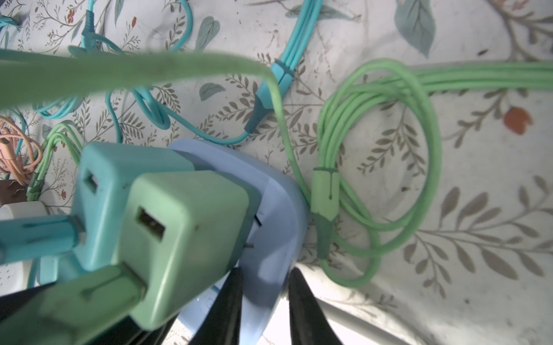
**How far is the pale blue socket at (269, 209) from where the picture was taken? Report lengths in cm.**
8.8

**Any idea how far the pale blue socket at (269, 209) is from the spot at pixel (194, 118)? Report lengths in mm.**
99

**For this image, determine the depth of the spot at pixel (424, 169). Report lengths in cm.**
9.2

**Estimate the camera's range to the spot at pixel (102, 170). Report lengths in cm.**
6.4

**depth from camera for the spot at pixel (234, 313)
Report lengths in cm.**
6.7

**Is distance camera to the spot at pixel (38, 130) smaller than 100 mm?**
No.

